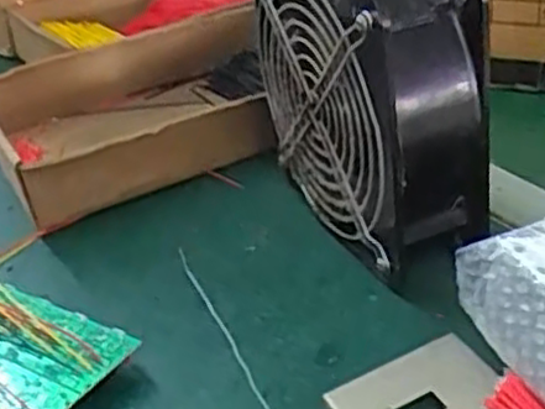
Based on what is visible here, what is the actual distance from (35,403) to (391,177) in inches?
6.95

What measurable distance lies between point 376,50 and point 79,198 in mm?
225

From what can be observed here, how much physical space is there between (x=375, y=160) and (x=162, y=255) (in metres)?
0.142

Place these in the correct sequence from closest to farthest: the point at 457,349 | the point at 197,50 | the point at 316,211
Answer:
1. the point at 457,349
2. the point at 316,211
3. the point at 197,50

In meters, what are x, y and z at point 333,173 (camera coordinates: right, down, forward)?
(0.031, -0.016, 0.424)

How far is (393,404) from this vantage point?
0.334 metres

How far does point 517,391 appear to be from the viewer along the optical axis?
30.1 cm

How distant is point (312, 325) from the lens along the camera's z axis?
0.395 m

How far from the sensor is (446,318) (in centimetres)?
38.0

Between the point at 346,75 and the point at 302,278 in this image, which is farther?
the point at 302,278

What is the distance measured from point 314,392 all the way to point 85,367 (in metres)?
0.098

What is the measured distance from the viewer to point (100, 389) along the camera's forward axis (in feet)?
1.226

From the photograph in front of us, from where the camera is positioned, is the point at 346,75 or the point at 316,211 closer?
the point at 346,75

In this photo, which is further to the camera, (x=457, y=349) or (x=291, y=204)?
(x=291, y=204)

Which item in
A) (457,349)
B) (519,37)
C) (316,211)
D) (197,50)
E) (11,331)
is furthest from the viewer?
(197,50)

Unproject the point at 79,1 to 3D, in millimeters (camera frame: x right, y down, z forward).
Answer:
(-166, -176, 753)

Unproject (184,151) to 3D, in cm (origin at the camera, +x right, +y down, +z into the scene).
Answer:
(-5.1, -3.1, 50.3)

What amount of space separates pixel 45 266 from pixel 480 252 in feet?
0.830

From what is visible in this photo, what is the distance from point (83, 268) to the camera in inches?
18.19

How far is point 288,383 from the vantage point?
362 millimetres

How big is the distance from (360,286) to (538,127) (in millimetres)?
213

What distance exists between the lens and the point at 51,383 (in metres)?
0.365

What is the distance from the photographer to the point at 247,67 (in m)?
0.638
